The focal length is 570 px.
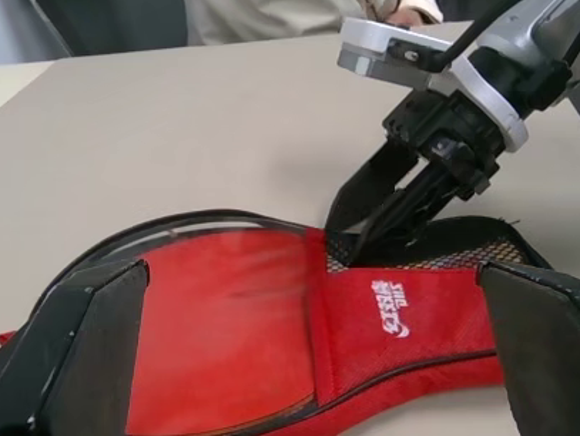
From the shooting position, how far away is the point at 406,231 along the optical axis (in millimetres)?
317

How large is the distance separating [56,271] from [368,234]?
0.21 m

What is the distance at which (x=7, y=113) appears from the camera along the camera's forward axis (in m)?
0.65

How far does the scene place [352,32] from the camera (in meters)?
0.29

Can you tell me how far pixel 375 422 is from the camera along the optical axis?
0.26 m

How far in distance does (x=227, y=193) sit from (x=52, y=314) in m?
0.36

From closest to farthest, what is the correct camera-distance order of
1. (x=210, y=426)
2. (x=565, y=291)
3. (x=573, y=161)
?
(x=565, y=291)
(x=210, y=426)
(x=573, y=161)

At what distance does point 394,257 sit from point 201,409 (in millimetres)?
137

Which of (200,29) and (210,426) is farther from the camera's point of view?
(200,29)

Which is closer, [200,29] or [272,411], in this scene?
[272,411]

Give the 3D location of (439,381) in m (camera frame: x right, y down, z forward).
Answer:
(0.070, 0.076, 0.263)

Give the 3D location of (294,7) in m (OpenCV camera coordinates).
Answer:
(0.007, -0.311, 0.837)

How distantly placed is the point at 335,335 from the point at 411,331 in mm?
37

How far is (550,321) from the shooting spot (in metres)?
0.08

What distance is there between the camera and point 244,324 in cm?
30.8

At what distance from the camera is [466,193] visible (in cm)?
30.7

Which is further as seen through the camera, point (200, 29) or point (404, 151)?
point (200, 29)

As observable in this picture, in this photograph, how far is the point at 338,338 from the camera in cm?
28.1

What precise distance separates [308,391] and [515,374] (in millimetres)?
180

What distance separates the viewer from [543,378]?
8.2cm

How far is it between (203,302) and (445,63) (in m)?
0.18

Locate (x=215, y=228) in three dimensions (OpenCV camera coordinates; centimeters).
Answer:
(-4.8, 0.7, 37.0)

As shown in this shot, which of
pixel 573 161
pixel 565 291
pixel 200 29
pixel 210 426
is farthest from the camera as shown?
pixel 200 29
